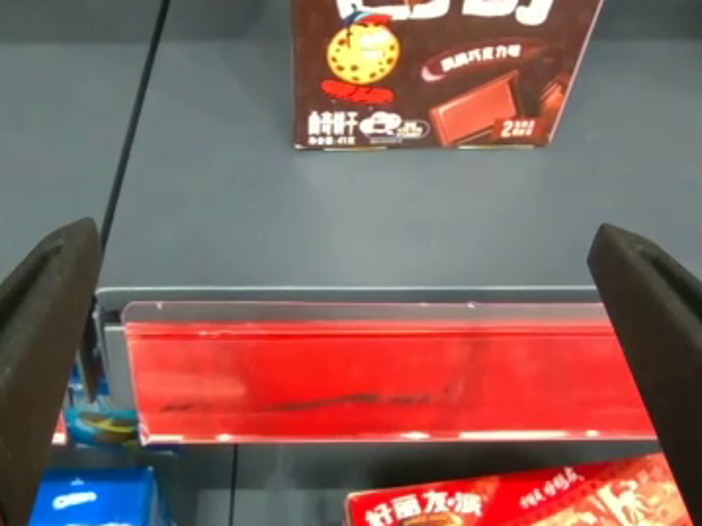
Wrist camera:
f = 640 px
<question>Which of the spot at pixel [300, 259] and the spot at pixel [603, 122] is at the greater distance from the camera?</question>
<answer>The more distant is the spot at pixel [603, 122].</answer>
<question>In terms of depth, which comes first from the camera: the spot at pixel [288, 460] or the spot at pixel [190, 315]?</question>
<answer>The spot at pixel [190, 315], I think.</answer>
<question>I want to know how far the spot at pixel [304, 14] is from the camera.</question>
<answer>The depth is 181 millimetres.</answer>
<question>The spot at pixel [304, 14] is how far from the spot at pixel [190, 315]?</question>
<answer>About 92 millimetres, straight-line.</answer>
<question>Compute the depth of the spot at pixel [507, 180] in camera coordinates.</question>
<answer>Approximately 213 millimetres.</answer>
